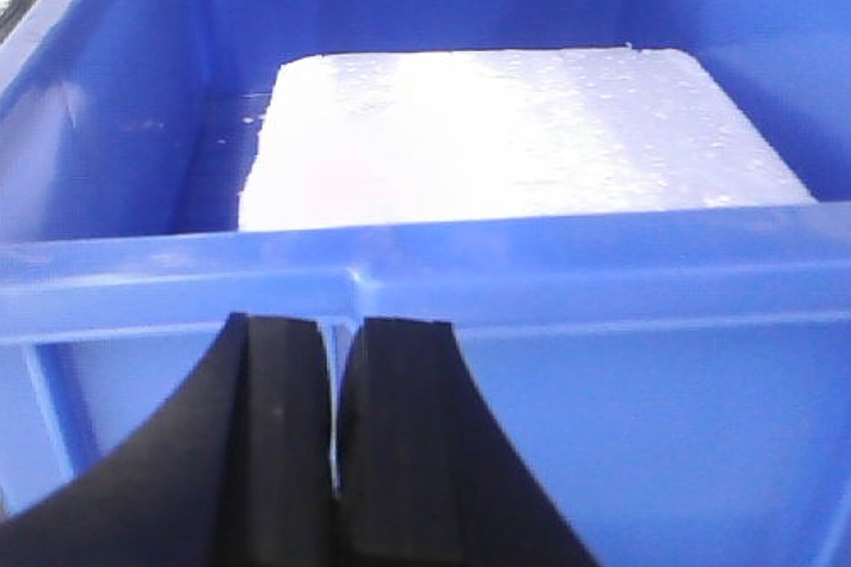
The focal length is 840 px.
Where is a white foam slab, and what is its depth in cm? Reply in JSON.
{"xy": [518, 135], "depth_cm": 41.2}
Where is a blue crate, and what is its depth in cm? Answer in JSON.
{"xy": [637, 383], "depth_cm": 19.9}
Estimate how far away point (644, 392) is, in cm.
20.1
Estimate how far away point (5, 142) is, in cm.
25.7
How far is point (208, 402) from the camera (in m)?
0.09
